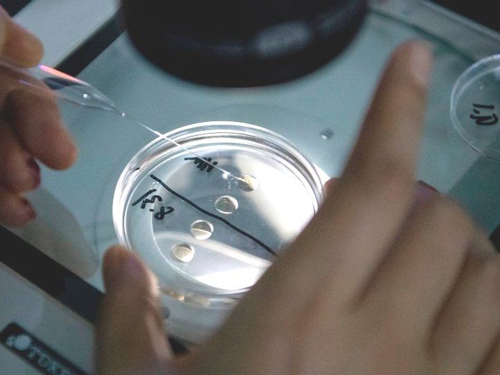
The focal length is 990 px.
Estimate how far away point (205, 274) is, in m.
0.269
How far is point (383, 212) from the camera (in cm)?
20.2
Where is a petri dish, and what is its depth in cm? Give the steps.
Position in the image: (215, 209)
Edge pixels: (137, 251), (307, 159)
Span in pixels = sqrt((307 - 137)**2 + (251 - 159)**2) = 193 px
Real span ~ 5.5 cm
Depth = focal length * real span / span in pixels = 990 * 5.5 / 193 = 28.2 cm
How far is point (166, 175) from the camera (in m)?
0.291
